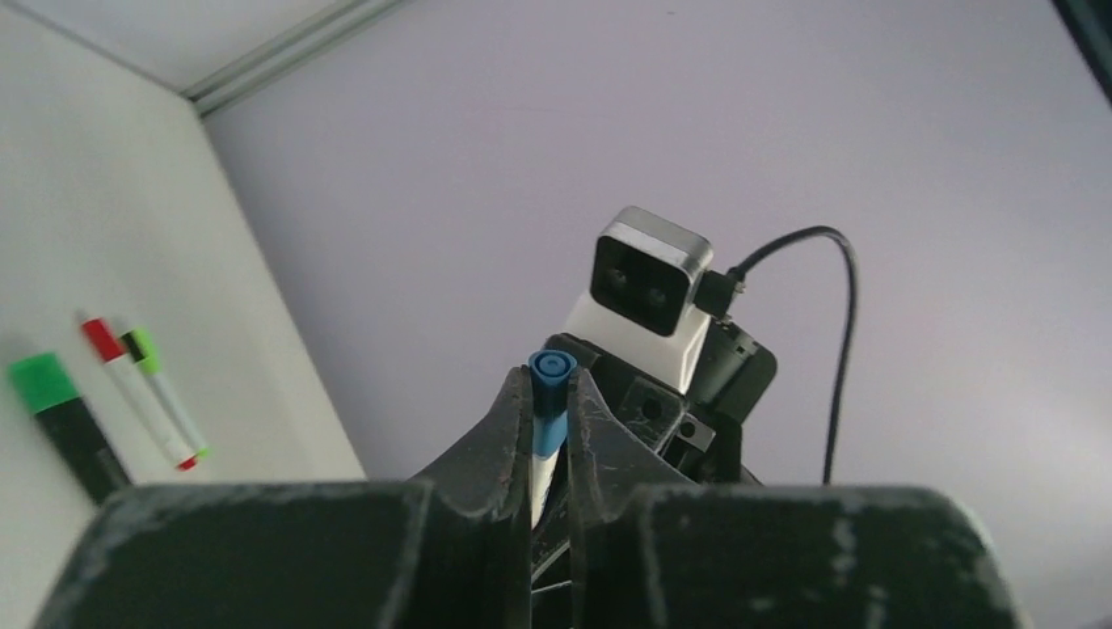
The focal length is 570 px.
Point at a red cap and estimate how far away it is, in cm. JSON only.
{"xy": [95, 328], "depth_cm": 38.5}
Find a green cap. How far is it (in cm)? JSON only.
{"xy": [36, 374], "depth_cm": 32.7}
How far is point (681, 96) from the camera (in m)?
0.665
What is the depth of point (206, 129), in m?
0.712
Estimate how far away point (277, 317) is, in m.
0.622
